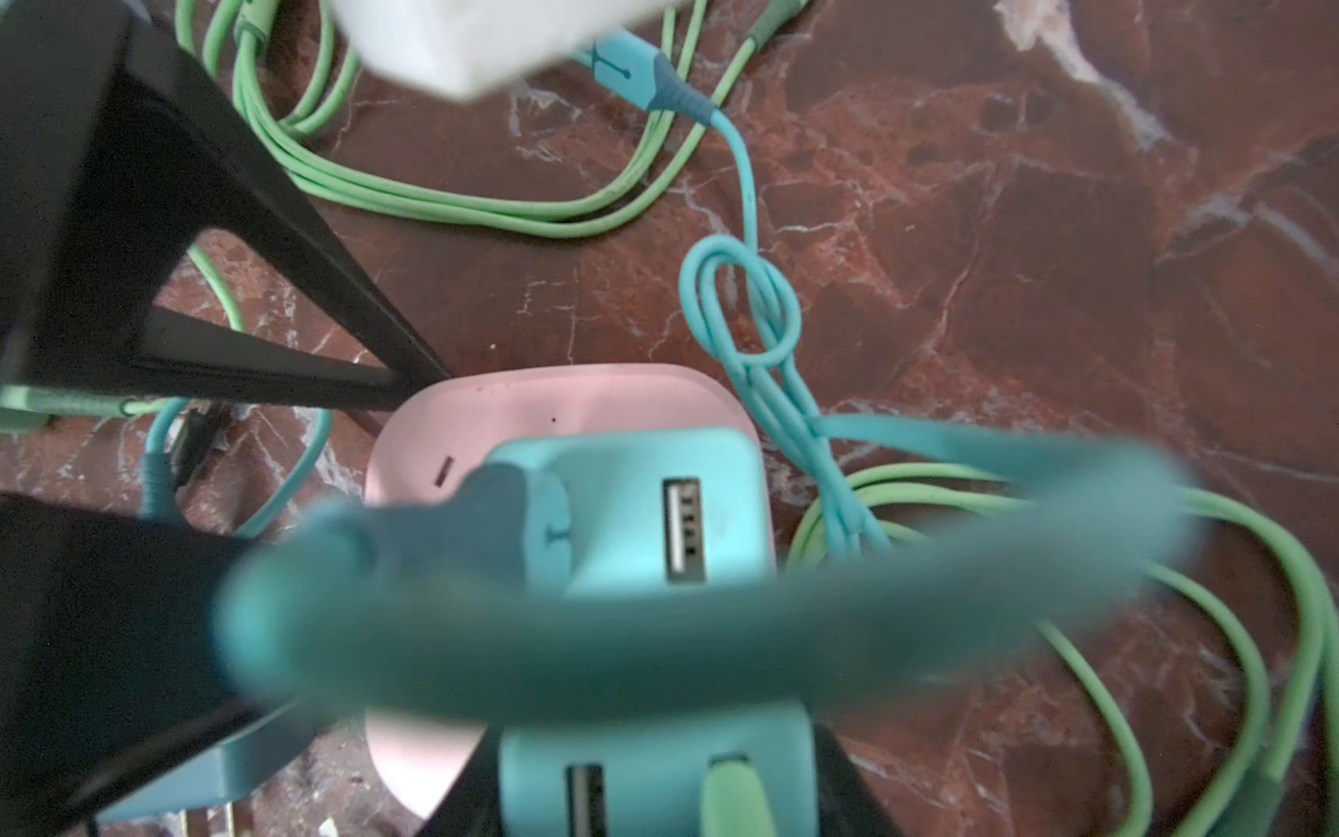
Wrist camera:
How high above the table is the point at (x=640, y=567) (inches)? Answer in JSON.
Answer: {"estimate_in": 3.0}
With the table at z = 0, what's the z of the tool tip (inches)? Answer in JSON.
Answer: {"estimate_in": 1.6}
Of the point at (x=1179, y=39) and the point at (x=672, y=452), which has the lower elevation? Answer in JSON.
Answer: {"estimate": "point at (x=1179, y=39)"}
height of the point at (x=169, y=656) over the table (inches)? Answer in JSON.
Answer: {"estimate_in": 3.9}
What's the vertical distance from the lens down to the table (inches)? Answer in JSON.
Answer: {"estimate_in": 5.5}
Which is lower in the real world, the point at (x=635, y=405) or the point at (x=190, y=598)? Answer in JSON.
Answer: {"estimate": "point at (x=635, y=405)"}
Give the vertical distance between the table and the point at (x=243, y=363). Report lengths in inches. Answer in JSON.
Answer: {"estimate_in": 1.7}
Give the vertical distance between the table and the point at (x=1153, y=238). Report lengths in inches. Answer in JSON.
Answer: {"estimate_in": 0.0}
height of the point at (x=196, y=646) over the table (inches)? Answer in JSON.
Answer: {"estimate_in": 3.8}
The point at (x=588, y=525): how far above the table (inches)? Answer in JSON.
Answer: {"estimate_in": 3.0}
